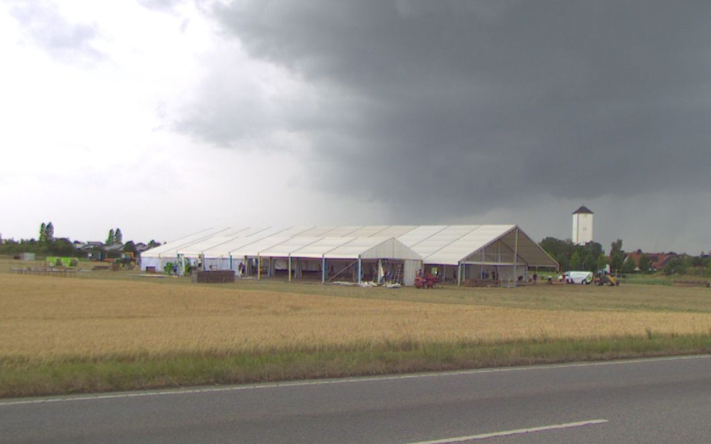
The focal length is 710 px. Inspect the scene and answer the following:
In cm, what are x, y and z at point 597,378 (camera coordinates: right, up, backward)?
(350, -217, -1013)

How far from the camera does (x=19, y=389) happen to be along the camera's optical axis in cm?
850

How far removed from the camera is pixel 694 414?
24.7 feet

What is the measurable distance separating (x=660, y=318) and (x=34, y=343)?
66.5 feet

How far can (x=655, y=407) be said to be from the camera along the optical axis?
26.2 feet

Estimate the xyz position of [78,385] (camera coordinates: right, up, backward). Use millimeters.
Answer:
(-3486, -1978, -8841)

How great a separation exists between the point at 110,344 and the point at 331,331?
489 cm

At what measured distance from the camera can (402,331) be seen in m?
15.9

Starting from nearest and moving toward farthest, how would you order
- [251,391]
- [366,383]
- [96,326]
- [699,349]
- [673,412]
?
[673,412], [251,391], [366,383], [699,349], [96,326]

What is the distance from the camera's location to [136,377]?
9409 mm

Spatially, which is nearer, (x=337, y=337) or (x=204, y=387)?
(x=204, y=387)

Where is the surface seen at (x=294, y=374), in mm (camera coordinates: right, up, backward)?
(-880, -2126, -10202)

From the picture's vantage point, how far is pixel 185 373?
9.78 m

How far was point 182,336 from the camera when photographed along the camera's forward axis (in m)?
14.0

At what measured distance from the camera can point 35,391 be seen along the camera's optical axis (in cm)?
843

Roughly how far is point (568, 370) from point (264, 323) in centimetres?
836

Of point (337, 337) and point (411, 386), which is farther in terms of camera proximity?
point (337, 337)

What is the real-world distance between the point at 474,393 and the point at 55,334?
9.19m

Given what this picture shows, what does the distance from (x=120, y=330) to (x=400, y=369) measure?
23.5 ft

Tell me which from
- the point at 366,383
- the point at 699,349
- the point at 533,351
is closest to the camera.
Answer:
the point at 366,383

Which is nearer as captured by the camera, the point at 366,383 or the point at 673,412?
the point at 673,412

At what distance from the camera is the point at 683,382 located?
9794mm

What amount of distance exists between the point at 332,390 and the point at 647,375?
16.4ft
